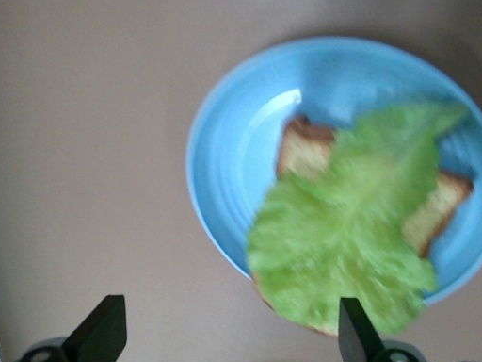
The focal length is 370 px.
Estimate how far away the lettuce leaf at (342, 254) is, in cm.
20.9
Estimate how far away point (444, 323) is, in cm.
28.0
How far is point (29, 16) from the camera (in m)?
0.279
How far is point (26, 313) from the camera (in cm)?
52.3
